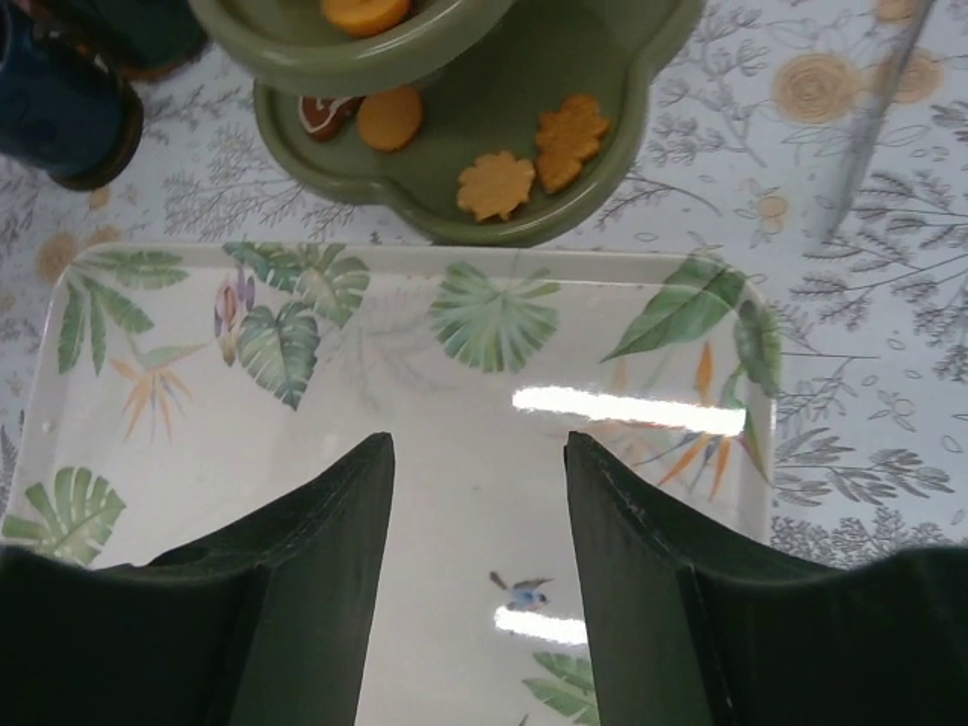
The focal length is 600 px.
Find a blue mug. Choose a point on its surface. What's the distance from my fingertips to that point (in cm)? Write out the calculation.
Where the fingertips would meet: pixel (479, 446), depth ≈ 14.9 cm
Blue mug: pixel (71, 120), depth ≈ 38.1 cm
Ahead = object depth - fingertip depth = 38.1 - 14.9 = 23.2 cm
Right of the fingertips ≈ -26.7 cm
Down from the fingertips ≈ -18.1 cm
Distance = sqrt(ahead^2 + right^2 + down^2) = sqrt(23.2^2 + (-26.7)^2 + (-18.1)^2) = 39.7 cm
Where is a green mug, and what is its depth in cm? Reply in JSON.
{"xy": [148, 37], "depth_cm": 39.2}
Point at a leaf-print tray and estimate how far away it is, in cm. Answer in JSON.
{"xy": [209, 377], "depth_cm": 36.6}
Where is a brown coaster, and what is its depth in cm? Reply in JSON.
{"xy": [99, 177], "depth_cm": 41.7}
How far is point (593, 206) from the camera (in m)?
0.317
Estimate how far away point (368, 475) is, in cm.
11.6
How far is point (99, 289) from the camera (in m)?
0.404
